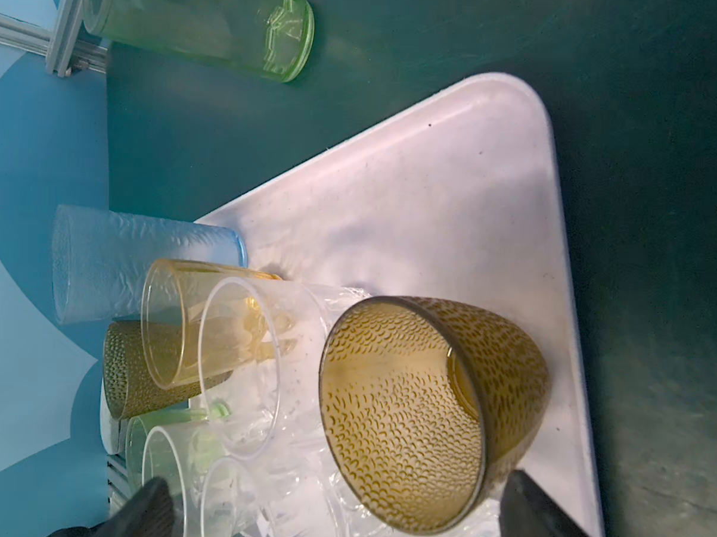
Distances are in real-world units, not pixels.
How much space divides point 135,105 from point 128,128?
46 mm

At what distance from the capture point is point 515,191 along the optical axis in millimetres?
191

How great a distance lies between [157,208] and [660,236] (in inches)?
21.66

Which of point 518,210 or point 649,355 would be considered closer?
point 649,355

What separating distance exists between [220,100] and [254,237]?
15.5cm

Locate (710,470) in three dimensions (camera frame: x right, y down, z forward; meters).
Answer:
(0.119, 0.065, 0.148)

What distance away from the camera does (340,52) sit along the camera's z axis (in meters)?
0.279

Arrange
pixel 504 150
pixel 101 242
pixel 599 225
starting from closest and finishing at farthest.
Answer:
pixel 599 225 < pixel 504 150 < pixel 101 242

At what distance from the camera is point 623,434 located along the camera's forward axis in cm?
16.5

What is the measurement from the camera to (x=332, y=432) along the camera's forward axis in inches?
6.36

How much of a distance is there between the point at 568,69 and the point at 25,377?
0.830 meters

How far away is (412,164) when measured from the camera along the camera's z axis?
23.3cm

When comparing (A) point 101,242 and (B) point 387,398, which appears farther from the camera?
(A) point 101,242

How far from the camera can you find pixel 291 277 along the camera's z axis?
314 millimetres

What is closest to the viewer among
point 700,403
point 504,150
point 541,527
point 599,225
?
point 541,527

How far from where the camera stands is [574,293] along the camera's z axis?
177mm

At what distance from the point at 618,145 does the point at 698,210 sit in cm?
3.5

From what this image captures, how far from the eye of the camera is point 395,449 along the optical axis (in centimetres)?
17.4

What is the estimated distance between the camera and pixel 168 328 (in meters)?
0.280

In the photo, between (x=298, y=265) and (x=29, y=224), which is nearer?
(x=298, y=265)

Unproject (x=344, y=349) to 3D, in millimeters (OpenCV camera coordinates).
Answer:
(-6, 31, 166)

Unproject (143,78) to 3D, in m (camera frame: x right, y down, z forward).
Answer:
(-0.328, -0.271, 0.587)

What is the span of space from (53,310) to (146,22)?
2.093ft
